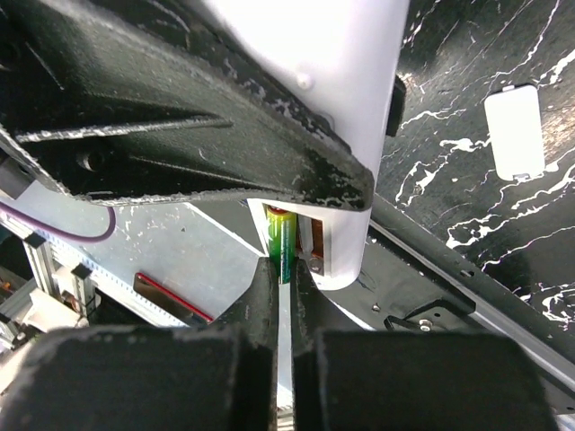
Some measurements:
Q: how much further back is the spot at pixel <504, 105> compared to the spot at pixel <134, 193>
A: 0.124 metres.
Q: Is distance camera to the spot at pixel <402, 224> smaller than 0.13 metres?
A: No.
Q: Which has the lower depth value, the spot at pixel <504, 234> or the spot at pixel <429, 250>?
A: The spot at pixel <504, 234>.
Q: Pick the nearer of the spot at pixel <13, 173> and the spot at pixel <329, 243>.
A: The spot at pixel <13, 173>.
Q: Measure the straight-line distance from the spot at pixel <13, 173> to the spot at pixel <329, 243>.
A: 0.093 metres.
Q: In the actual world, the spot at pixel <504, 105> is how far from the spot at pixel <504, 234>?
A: 0.110 metres.
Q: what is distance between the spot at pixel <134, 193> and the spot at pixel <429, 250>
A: 0.293 metres.
